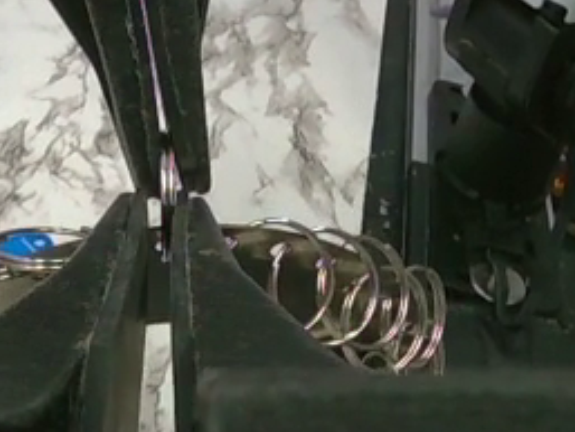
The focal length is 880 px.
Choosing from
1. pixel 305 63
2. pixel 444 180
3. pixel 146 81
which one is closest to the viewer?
pixel 146 81

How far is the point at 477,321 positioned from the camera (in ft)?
1.564

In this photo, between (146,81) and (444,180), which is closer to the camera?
(146,81)

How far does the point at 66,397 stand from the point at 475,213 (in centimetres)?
47.4

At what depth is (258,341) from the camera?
0.290 feet

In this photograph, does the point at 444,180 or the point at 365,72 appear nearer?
the point at 444,180

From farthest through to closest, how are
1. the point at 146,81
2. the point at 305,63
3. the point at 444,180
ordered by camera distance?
the point at 305,63, the point at 444,180, the point at 146,81

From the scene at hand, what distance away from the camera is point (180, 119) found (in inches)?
5.62

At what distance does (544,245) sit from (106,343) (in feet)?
1.522

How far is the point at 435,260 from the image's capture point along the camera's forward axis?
496 mm

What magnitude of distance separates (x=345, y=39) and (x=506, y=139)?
0.192 meters

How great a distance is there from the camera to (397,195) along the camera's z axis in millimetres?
537

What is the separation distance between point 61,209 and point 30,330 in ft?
1.275

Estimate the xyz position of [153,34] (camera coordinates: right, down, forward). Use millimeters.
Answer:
(-22, -29, 138)

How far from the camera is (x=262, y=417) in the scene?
0.034m

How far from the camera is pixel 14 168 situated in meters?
0.480

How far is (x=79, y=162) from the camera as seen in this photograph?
49.5 centimetres

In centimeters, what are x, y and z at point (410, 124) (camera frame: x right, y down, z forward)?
(8.1, -6.2, 59.5)

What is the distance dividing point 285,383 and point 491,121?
0.488 meters

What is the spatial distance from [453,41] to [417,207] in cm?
10.0

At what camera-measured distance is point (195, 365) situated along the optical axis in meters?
0.080

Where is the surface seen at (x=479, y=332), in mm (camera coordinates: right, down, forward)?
(98, 58, 472)
